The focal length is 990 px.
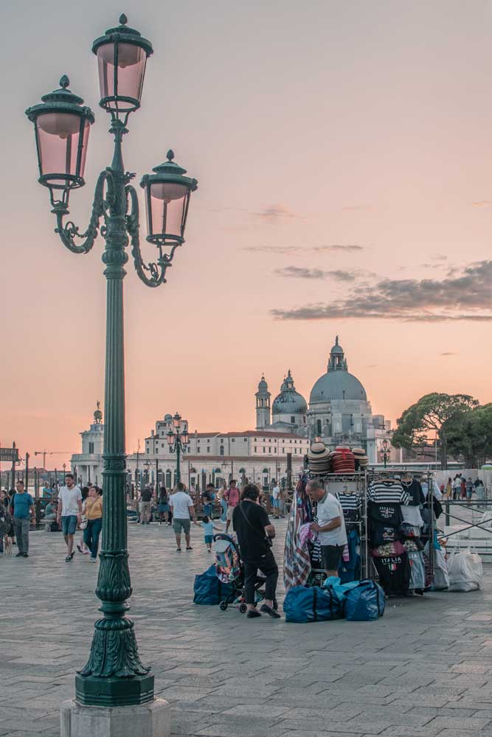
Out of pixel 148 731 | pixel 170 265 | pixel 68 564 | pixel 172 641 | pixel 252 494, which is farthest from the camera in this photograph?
pixel 68 564

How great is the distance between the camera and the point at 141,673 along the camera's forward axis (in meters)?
5.47

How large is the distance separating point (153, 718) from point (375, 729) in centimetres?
126

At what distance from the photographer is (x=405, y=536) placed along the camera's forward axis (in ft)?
37.9

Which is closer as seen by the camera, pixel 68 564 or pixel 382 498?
pixel 382 498

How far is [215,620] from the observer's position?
9898 millimetres

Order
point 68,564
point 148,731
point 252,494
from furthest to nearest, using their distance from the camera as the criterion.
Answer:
point 68,564
point 252,494
point 148,731

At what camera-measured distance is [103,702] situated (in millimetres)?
5305

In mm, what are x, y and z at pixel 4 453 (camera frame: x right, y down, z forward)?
(-10433, 3674, 42750)

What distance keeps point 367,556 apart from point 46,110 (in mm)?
7163

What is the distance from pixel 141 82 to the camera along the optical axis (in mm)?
5957

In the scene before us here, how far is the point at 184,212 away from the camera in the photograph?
6875mm

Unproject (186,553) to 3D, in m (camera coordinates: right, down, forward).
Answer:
(-1.09, 3.37, 18.03)

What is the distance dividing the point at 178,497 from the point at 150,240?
37.6ft

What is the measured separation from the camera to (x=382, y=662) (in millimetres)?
7438

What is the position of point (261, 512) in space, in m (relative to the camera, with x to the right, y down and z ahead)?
(0.16, 1.45, 9.98)

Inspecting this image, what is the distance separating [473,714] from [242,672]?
193 centimetres

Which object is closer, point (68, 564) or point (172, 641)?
point (172, 641)

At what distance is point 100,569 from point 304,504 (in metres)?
5.71

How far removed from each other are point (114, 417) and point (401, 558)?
6601 mm

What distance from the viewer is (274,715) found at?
19.4 ft

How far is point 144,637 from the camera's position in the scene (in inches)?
346

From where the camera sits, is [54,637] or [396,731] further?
[54,637]
